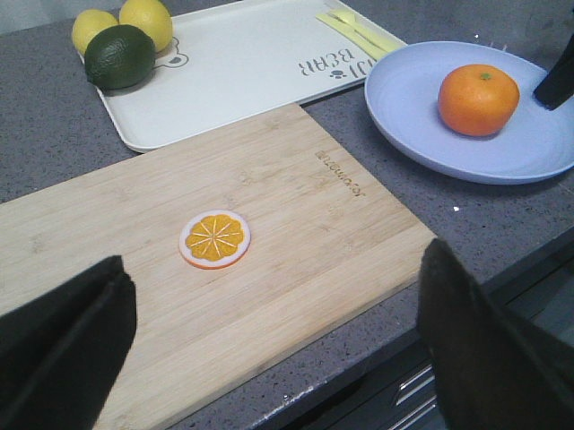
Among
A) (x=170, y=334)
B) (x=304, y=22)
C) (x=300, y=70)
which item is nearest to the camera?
(x=170, y=334)

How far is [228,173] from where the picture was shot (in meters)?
0.411

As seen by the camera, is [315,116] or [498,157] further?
[315,116]

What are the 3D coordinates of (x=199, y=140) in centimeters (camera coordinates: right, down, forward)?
(-8.9, -5.6, 44.3)

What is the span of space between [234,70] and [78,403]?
0.514 meters

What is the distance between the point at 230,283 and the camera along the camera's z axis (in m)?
0.330

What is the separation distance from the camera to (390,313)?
1.070 feet

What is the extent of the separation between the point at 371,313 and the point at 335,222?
3.20 inches

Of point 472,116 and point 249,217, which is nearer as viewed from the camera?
point 249,217

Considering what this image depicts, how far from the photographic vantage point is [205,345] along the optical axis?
29.7 cm

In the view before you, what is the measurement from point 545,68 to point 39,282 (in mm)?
590

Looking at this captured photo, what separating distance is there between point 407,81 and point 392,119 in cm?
7.4

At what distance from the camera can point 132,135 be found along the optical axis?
0.465m

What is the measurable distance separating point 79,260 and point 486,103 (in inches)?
15.17

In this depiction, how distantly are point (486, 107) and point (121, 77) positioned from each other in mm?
386

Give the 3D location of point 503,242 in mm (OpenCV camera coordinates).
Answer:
(179, 39, 367)

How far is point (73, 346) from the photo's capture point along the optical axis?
77 mm

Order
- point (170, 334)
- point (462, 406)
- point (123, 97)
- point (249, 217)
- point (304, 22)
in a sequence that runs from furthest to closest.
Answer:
1. point (304, 22)
2. point (123, 97)
3. point (249, 217)
4. point (170, 334)
5. point (462, 406)

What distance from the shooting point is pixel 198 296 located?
0.322 meters

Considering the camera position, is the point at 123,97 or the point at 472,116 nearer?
the point at 472,116

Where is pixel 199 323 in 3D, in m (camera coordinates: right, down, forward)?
(-0.061, 0.090, 0.307)

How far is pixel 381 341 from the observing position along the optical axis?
0.311 m

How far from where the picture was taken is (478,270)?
0.347m
